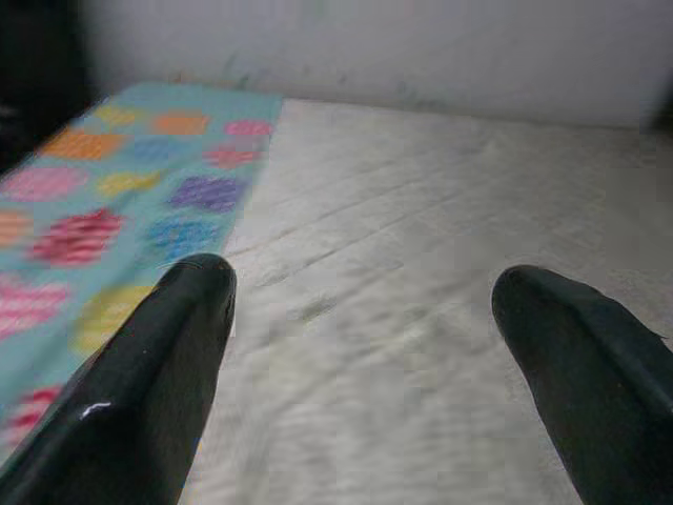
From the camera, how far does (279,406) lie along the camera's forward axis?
494 mm

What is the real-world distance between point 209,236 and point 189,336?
0.686 m

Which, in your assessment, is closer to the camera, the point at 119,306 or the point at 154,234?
the point at 119,306

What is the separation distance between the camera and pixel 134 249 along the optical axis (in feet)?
2.230

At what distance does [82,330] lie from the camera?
0.546m

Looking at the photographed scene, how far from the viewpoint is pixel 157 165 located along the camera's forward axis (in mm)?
907

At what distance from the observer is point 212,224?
0.759m

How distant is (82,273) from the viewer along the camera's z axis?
62.9cm

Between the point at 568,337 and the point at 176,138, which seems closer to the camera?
the point at 568,337

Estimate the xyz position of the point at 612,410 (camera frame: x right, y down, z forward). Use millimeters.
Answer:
(41, 24, 65)

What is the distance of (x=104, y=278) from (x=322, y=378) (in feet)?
1.171

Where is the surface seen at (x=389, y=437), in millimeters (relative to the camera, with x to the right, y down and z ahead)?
(55, 203, 473)

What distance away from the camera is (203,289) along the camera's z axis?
8.4 cm

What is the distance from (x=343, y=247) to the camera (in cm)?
74.8

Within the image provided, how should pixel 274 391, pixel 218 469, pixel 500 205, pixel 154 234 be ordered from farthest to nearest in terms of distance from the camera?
pixel 500 205 → pixel 154 234 → pixel 274 391 → pixel 218 469

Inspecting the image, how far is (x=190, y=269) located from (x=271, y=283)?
0.574 m

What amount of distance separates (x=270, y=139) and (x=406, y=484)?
0.875 m

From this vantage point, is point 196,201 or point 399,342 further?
point 196,201

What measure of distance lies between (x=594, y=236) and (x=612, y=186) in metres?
0.291

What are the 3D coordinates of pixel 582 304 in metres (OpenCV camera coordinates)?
(0.044, 0.009, 0.077)

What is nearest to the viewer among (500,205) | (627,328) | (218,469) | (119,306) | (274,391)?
(627,328)

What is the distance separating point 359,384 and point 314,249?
0.277 meters

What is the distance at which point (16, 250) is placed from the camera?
0.657 meters
